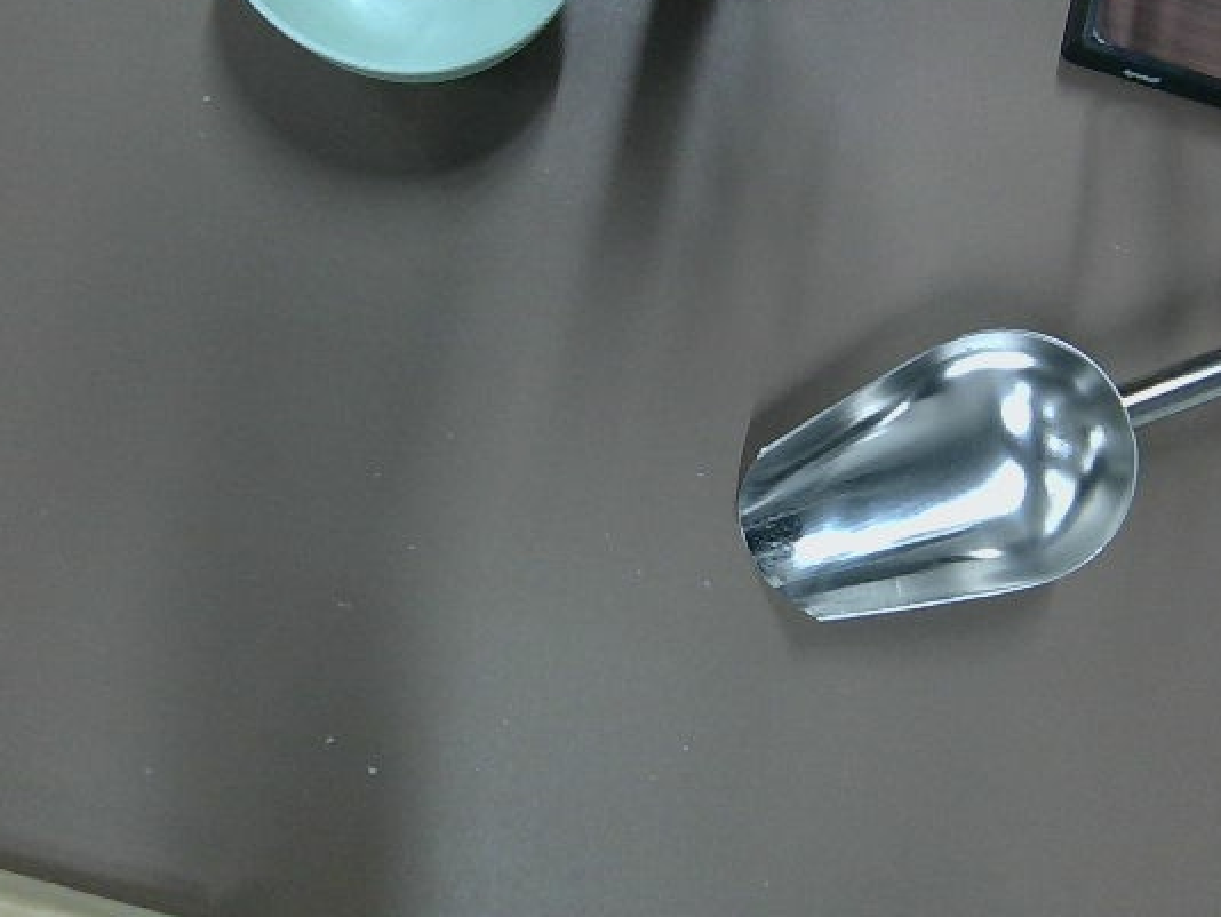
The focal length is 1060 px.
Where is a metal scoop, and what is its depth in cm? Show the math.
Position in the image: (970, 476)
Edge pixels: (1023, 332), (1077, 566)
Apparent size = sqrt((1077 - 1023)^2 + (566 - 332)^2) = 240 px
True size: about 9.1 cm
Distance = focal length * true size / apparent size = 1060 * 9.1 / 240 = 40.2 cm
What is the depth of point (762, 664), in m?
0.414
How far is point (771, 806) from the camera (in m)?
0.410
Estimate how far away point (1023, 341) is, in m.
0.405
